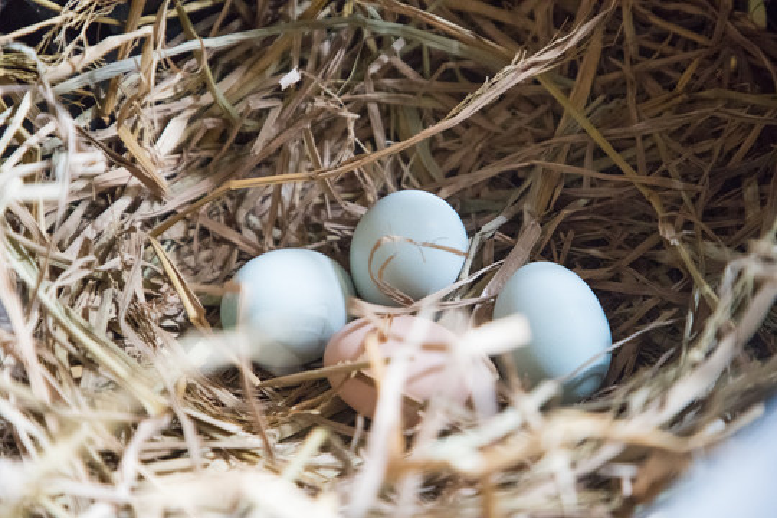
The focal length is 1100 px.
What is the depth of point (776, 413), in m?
0.308
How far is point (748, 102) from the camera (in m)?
0.412
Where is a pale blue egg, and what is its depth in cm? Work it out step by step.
Position in the image: (559, 328)
Edges: (527, 265), (590, 394)
Span in pixels = sqrt((590 - 527)^2 + (394 - 265)^2) = 144 px
Actual span ≈ 4.9 cm
Distance from the camera = focal length * actual span / span in pixels = 1100 * 4.9 / 144 = 37.4 cm
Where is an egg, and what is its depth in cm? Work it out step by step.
Position in the image: (417, 367)
Edges: (324, 354), (489, 373)
Span in pixels = sqrt((489 - 324)^2 + (373 - 354)^2) = 166 px
Actual span ≈ 5.7 cm
Distance from the camera = focal length * actual span / span in pixels = 1100 * 5.7 / 166 = 37.8 cm
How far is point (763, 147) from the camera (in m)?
0.416
